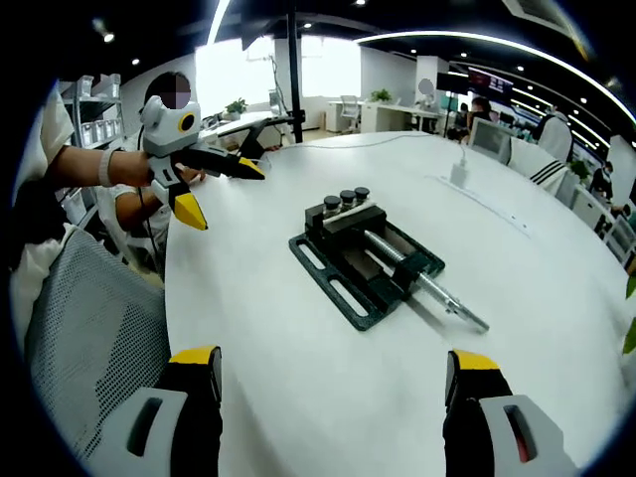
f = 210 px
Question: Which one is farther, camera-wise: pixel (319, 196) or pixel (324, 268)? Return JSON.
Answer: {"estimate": "pixel (319, 196)"}

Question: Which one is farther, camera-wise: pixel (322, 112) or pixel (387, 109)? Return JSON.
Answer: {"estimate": "pixel (322, 112)"}

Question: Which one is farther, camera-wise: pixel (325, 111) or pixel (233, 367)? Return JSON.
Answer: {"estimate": "pixel (325, 111)"}

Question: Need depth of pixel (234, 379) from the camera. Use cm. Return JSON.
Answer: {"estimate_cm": 14.6}

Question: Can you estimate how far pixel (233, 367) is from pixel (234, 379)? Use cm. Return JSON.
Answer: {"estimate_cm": 1.2}

